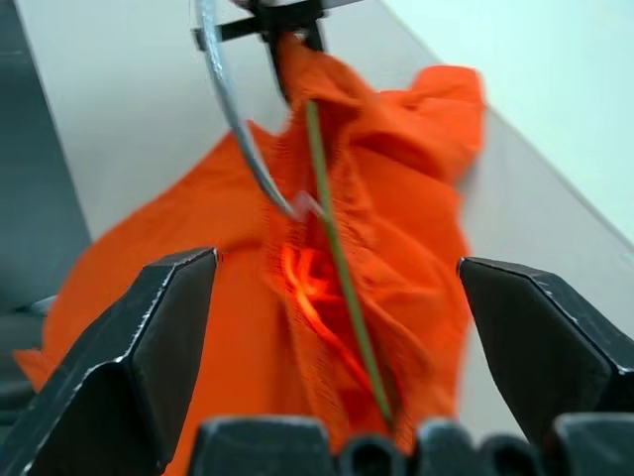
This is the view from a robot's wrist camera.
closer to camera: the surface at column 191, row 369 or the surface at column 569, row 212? the surface at column 191, row 369
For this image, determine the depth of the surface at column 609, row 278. 28.6 cm
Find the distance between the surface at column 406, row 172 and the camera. 27.8 cm
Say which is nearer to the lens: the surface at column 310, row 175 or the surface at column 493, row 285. the surface at column 493, row 285
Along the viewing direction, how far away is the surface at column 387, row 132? 26.4 cm
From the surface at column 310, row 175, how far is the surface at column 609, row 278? 23.8 cm
